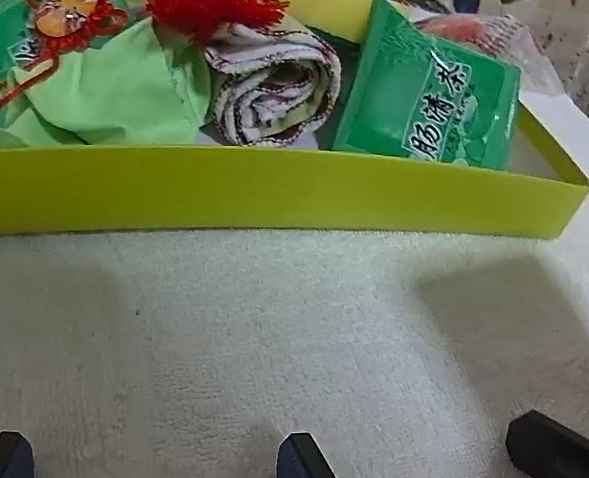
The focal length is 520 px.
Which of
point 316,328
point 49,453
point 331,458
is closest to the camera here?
point 49,453

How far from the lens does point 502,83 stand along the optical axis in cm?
20.3

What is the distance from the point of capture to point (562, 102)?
0.40 metres

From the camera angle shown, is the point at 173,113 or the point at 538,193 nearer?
the point at 173,113

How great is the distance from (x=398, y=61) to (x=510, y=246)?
9.0cm

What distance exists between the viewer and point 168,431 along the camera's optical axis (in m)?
0.12

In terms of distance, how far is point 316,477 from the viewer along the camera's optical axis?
0.10 m

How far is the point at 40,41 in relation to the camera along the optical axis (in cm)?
16.8

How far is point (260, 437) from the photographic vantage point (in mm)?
124

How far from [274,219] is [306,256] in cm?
1.6

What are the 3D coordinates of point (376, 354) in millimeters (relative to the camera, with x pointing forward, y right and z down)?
(154, 26, 34)

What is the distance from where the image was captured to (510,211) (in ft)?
0.66

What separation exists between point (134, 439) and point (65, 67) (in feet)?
0.42

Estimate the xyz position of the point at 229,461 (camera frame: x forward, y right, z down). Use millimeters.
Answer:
(118, -14, 54)

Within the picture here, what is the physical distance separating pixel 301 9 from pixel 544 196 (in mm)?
123

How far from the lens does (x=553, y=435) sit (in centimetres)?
12.7

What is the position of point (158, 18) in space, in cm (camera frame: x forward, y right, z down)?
(16.1, -4.2, -7.6)

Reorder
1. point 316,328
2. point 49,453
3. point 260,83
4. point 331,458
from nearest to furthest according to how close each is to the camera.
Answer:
point 49,453, point 331,458, point 316,328, point 260,83

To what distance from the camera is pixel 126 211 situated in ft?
0.50

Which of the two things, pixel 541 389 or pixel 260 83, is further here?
pixel 260 83

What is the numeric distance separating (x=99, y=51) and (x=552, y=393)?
19.9cm

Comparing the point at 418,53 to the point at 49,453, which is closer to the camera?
the point at 49,453

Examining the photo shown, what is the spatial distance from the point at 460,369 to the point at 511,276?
0.06 metres
